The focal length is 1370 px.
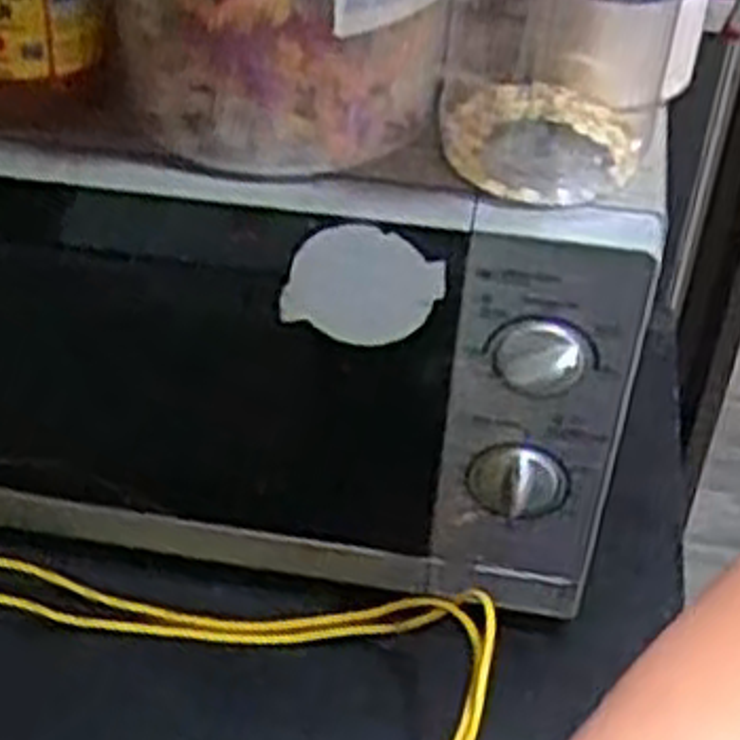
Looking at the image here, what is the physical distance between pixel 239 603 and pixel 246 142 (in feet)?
0.89

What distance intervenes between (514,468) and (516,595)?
0.09 m

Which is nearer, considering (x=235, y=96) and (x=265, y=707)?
(x=235, y=96)

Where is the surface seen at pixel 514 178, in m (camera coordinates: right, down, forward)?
(0.062, -0.083, 0.606)

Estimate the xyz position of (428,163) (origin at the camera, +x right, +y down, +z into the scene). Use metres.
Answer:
(0.026, -0.093, 0.631)

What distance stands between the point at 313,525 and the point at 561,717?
15.8 centimetres

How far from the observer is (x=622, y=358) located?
0.62 metres

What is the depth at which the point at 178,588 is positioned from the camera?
0.75 metres

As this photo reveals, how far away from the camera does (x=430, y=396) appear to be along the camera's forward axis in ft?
2.11

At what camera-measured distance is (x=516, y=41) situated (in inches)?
24.69

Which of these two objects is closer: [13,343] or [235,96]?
[235,96]

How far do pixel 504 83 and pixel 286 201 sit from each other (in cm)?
12.8

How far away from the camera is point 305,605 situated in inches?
29.17

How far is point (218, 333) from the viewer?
642mm

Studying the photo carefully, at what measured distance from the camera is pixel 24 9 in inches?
23.44

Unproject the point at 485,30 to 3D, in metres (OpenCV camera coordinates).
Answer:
(0.050, -0.150, 0.620)

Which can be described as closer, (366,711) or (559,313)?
(559,313)

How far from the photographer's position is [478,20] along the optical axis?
61.1 cm

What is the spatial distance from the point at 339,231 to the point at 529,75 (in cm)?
13.2

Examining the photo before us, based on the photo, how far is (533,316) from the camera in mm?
604

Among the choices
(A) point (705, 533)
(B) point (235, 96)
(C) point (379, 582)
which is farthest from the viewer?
(A) point (705, 533)

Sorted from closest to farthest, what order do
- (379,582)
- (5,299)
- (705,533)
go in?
(5,299) < (379,582) < (705,533)

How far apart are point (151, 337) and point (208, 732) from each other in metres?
0.20
